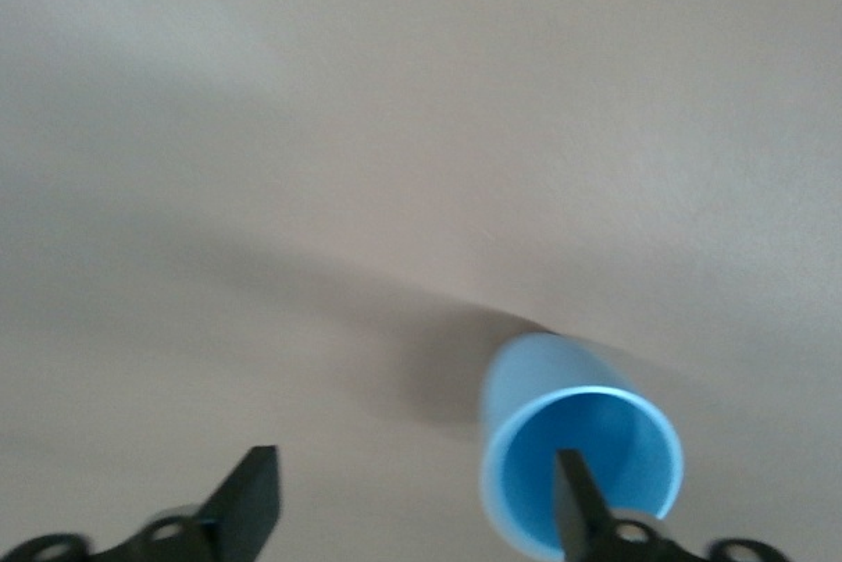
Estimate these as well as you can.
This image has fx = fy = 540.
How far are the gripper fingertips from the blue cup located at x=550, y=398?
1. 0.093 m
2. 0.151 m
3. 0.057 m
3.
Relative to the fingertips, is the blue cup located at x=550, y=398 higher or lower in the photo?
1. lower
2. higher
2.
